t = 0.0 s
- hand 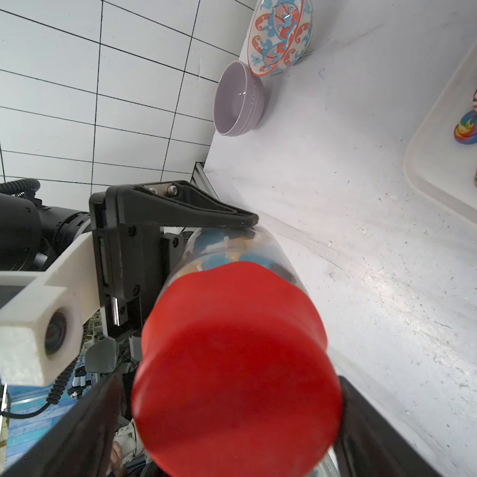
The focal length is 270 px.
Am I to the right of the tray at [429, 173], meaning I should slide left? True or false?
False.
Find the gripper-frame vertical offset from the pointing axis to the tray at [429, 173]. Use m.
Up 0.025 meters.
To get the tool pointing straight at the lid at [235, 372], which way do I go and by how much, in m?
Right 0.003 meters, then up 0.024 meters.
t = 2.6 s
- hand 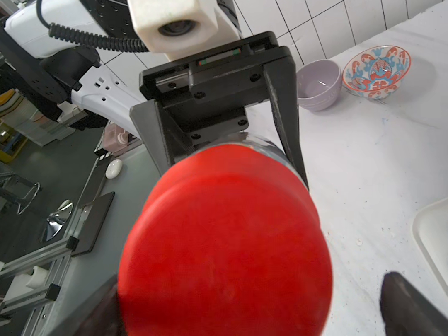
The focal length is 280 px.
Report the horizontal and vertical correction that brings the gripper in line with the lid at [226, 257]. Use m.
Left 0.008 meters, then up 0.025 meters.
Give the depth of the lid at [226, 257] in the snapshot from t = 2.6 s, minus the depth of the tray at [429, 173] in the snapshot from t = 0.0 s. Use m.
-0.184 meters.
